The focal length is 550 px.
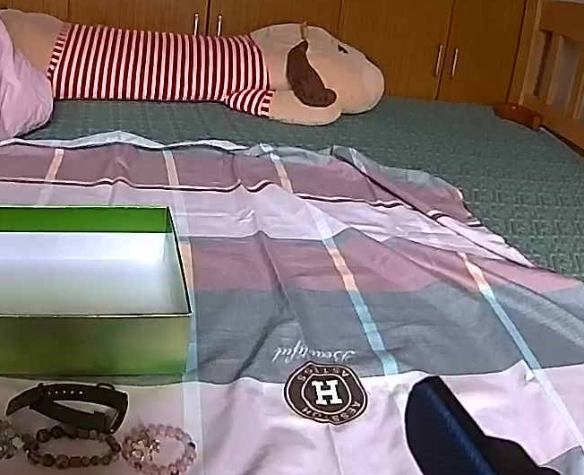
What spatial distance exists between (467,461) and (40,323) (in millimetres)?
416

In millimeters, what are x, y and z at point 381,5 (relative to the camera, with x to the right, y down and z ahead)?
(290, -682, 1542)

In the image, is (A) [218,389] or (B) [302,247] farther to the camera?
(B) [302,247]

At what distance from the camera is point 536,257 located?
85.2cm

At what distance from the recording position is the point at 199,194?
84.4 centimetres

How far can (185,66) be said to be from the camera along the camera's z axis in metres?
1.244

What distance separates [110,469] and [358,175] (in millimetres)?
728

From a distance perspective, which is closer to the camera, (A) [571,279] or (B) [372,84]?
(A) [571,279]

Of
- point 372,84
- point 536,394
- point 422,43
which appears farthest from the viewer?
point 422,43

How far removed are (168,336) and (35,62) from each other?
92.2cm

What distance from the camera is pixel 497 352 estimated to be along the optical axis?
605 millimetres

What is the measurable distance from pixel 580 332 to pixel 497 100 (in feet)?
4.384

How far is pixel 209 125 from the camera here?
1.145m

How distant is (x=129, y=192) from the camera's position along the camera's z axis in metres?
0.813

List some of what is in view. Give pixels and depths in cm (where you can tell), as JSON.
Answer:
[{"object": "green box", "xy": [40, 344], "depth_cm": 43.9}, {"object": "pink bead bracelet", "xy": [158, 449]}, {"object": "black watch band", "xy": [67, 402]}, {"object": "brown bead bracelet", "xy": [72, 447]}]

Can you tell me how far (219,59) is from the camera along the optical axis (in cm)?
126.5

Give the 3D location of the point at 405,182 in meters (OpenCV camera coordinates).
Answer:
(0.211, -0.099, 1.004)

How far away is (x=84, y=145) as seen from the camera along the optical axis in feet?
3.058
